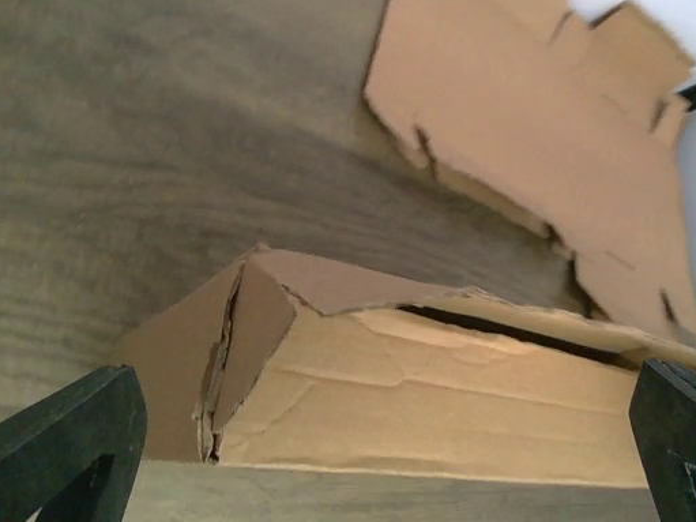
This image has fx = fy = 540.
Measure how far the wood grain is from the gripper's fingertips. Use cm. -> 37.0
